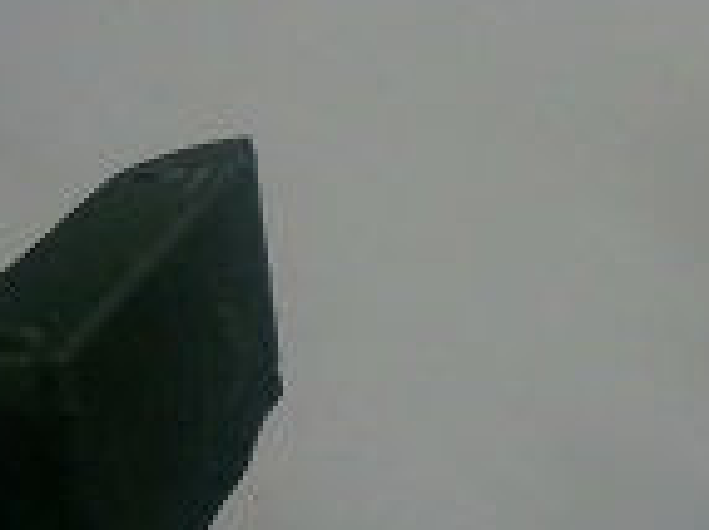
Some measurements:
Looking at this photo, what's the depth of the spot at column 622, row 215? 245 millimeters
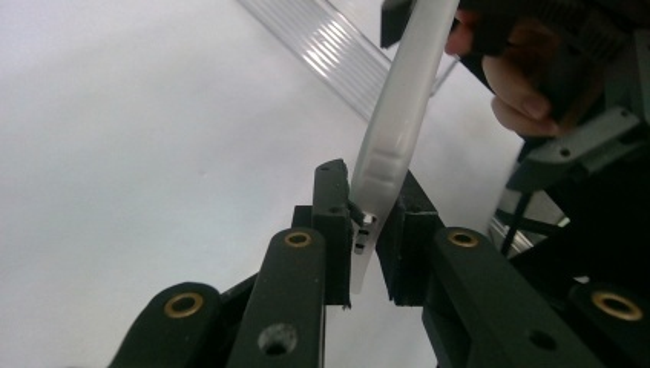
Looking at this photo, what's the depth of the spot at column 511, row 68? 204 millimeters
